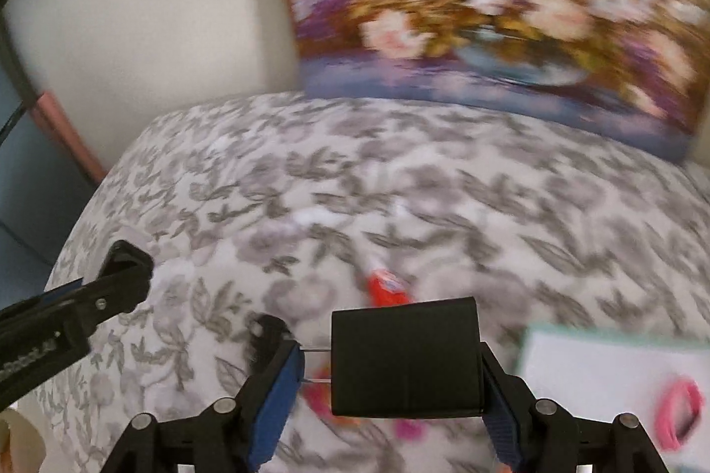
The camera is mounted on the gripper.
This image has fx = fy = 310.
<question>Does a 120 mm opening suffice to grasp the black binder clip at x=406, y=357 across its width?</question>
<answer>yep</answer>
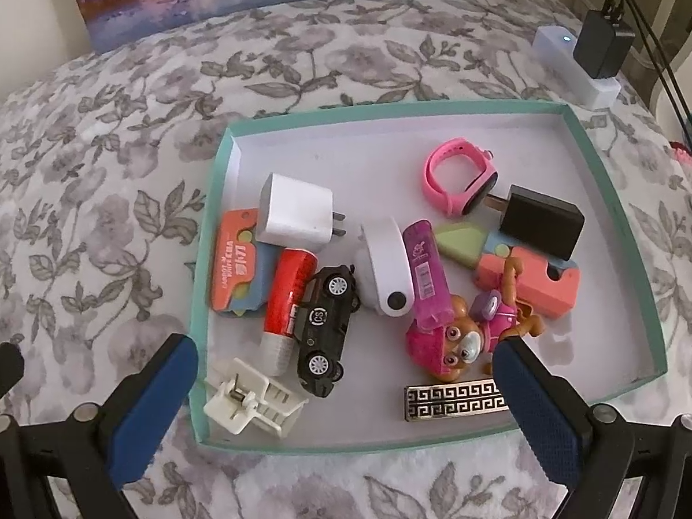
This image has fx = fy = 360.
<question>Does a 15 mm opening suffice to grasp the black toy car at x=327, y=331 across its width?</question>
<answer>nope</answer>
